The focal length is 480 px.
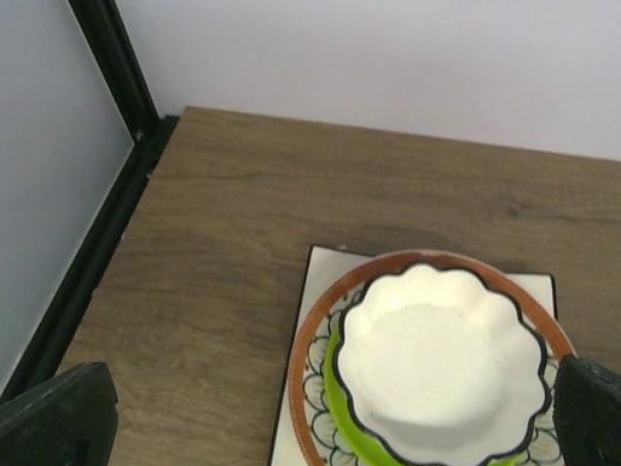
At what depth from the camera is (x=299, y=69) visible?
19.20 inches

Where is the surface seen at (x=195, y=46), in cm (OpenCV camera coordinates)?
(-12.0, -19.4, 49.0)

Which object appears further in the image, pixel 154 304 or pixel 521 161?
pixel 521 161

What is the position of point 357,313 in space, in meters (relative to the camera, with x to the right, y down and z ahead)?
(0.033, 0.057, 0.340)

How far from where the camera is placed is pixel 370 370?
346mm

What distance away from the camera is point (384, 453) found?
0.999 feet

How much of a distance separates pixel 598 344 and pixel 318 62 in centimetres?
36.9

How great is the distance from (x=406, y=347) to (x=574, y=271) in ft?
0.65

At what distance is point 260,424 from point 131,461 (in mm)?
97

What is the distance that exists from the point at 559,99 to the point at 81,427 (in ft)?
1.63

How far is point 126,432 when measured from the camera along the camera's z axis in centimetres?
37.0

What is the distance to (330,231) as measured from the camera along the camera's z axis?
464mm

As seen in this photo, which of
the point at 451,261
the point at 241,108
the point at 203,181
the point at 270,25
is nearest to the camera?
the point at 451,261

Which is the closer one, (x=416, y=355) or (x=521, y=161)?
(x=416, y=355)

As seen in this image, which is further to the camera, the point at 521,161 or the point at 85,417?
the point at 521,161

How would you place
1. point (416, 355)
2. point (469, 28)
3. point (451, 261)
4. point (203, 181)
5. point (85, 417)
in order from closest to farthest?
point (85, 417) → point (416, 355) → point (451, 261) → point (469, 28) → point (203, 181)

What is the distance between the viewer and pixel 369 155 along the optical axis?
516 millimetres

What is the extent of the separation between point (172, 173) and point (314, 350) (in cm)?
26.5

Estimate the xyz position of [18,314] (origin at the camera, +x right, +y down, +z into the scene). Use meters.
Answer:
(-0.266, 0.074, 0.443)

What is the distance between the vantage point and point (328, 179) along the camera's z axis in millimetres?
499

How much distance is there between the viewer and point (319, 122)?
0.55 m

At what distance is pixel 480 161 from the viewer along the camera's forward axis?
0.51 m

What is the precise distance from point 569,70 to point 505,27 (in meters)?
0.08
